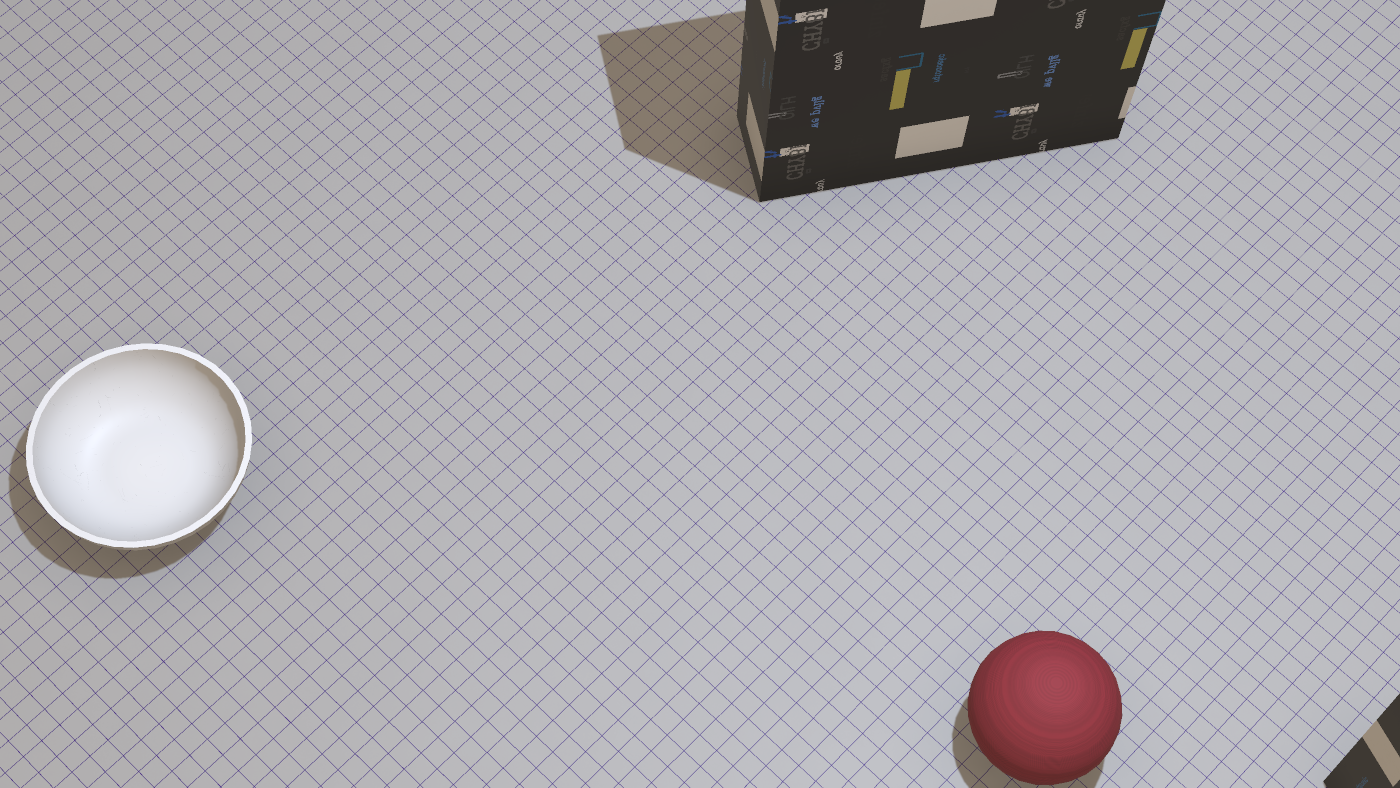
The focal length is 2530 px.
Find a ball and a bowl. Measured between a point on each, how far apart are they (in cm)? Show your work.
Ball: at (1044, 708), depth ≈ 108.9 cm
Bowl: at (139, 446), depth ≈ 119.6 cm
Offset across the image ≈ 42.7 cm
Depth offset = 119.6 - 108.9 = 10.7 cm
Total distance = sqrt(offset across the image^2 + depth offset^2) = sqrt(42.7^2 + 10.7^2) = 44.0 cm
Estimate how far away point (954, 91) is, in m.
1.210
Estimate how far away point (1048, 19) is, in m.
1.170
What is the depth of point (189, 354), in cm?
118.7
